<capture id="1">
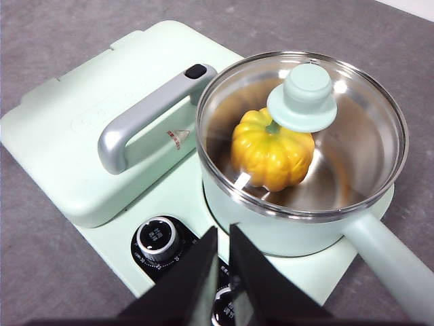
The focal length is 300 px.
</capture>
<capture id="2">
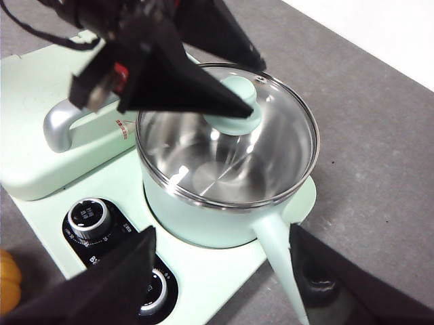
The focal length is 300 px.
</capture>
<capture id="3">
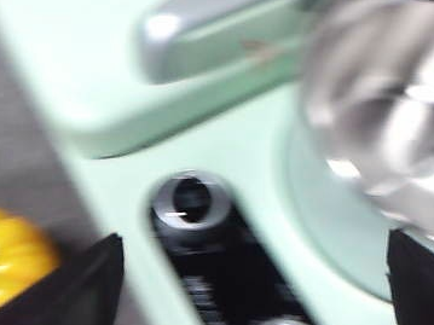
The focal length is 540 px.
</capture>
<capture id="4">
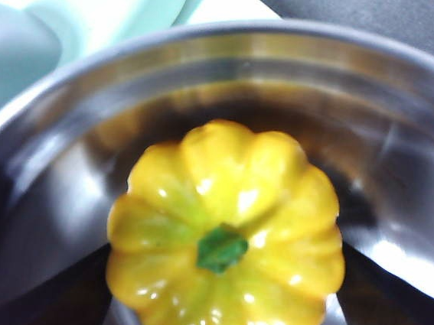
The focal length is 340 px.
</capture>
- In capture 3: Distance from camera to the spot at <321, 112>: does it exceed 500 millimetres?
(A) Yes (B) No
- (B)
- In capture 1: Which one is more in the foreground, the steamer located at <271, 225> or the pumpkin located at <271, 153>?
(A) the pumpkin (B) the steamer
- (B)
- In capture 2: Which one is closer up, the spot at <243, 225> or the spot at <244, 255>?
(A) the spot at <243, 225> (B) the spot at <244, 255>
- (A)
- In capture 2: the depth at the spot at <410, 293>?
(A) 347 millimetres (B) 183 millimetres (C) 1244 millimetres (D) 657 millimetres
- (A)
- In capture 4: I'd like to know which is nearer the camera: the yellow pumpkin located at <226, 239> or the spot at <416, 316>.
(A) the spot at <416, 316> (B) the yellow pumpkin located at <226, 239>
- (A)
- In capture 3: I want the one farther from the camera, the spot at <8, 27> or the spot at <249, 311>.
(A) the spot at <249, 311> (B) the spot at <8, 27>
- (B)
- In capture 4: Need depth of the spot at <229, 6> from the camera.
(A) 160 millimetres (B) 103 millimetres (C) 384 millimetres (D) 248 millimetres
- (A)
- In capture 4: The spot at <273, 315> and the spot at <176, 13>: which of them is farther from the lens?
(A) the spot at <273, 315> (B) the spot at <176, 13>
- (B)
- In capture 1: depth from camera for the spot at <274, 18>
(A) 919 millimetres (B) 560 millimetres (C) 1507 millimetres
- (B)
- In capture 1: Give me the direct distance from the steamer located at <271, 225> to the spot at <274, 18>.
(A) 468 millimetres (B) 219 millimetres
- (A)
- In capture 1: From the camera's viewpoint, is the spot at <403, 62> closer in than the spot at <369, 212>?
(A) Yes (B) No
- (B)
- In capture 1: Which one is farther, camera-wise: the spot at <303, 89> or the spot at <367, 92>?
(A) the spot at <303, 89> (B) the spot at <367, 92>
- (B)
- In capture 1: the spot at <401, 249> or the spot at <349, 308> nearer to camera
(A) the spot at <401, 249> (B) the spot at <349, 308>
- (A)
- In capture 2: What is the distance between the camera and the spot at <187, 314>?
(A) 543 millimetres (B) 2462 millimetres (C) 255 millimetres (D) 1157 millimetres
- (C)
